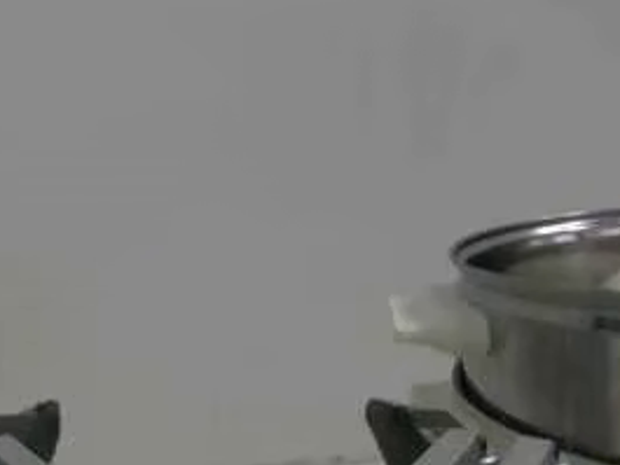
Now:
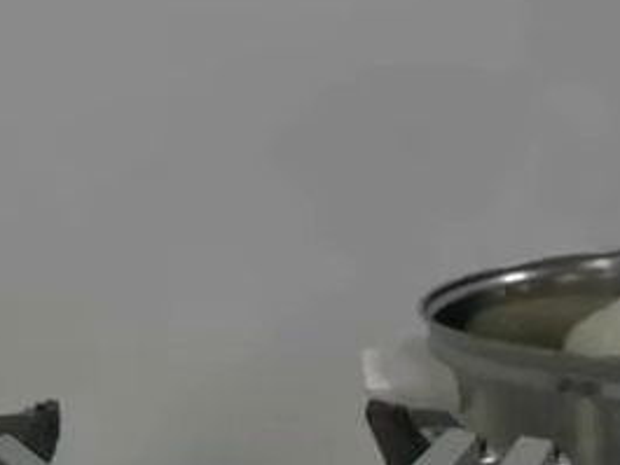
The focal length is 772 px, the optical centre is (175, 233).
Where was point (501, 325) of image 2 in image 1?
[534, 275]
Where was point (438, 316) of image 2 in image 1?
[471, 261]
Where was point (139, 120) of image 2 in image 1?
[165, 70]
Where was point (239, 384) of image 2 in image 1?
[259, 338]
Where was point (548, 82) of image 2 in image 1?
[583, 39]
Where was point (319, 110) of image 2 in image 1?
[347, 64]
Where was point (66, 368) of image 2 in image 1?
[87, 318]
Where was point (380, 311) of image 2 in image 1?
[403, 269]
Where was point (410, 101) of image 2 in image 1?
[440, 56]
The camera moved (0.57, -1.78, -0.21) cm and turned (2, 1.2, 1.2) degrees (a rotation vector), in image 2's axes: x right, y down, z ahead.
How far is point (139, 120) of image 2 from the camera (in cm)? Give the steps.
Match in image 1: (165, 70)
Lens distortion: small
Without the rotation = (165, 70) rotated by (-2, -1.2, -1.2) degrees = (146, 98)
Shift in y = 98 - 120 = -22 px
Pixels from centre = 98 - 233 = -135 px
Depth = (focal length · move down - pixels from centre · move ahead) / shift = (772 · (-1.78) - (-135) · (-0.21)) / (-22) = (-1374.16 - 28.35) / (-22) = -1402.51 / (-22) = 63.8 cm
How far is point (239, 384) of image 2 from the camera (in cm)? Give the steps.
Match in image 1: (259, 338)
Lens distortion: small
Without the rotation = (259, 338) rotated by (-2, -1.2, -1.2) degrees = (246, 364)
Shift in y = 364 - 384 = -20 px
Pixels from centre = 364 - 233 = 131 px
Depth = (focal length · move down - pixels from centre · move ahead) / shift = (772 · (-1.78) - 131 · (-0.21)) / (-20) = (-1374.16 - (-27.51)) / (-20) = -1346.65 / (-20) = 67.3 cm
